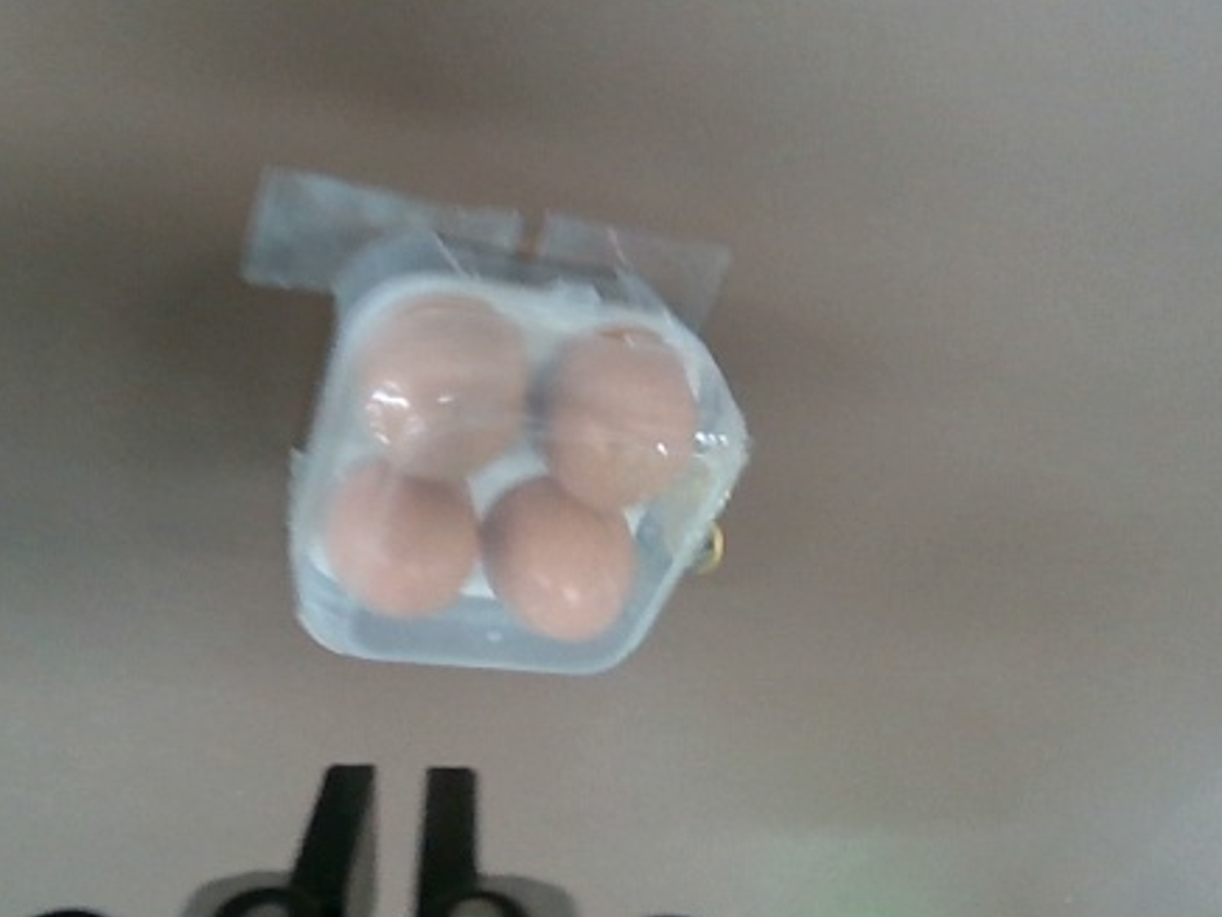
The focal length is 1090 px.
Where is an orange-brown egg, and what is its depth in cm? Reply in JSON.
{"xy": [556, 551], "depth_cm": 27.1}
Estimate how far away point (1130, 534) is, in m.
0.416
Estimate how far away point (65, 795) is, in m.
0.371
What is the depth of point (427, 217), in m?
0.276
